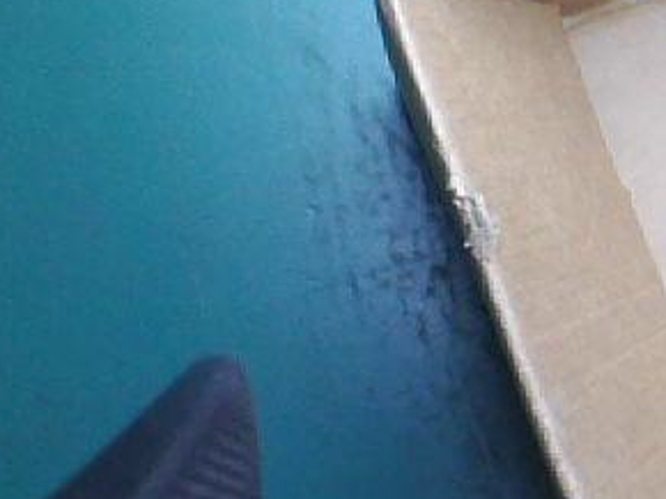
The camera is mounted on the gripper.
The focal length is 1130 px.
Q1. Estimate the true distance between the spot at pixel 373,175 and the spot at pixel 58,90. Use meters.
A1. approx. 0.105m

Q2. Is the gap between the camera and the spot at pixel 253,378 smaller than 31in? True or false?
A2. true

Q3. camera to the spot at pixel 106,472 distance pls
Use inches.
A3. approx. 3.8in

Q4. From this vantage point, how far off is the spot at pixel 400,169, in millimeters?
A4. approx. 365mm

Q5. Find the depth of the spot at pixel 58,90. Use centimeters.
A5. approx. 37.8cm

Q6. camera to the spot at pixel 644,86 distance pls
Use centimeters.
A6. approx. 34.8cm

